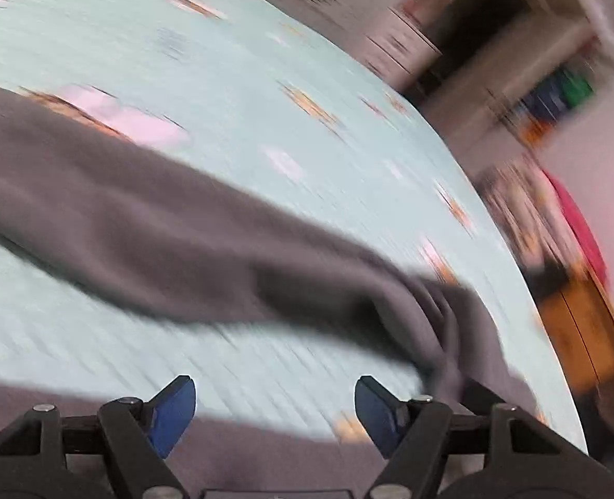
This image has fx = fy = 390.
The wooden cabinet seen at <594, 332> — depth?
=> approximately 121 cm
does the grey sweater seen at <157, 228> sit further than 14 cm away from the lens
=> yes
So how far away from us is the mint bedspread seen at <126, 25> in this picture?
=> approximately 41 cm
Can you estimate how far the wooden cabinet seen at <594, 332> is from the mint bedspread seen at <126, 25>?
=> approximately 171 cm
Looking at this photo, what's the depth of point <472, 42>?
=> approximately 349 cm
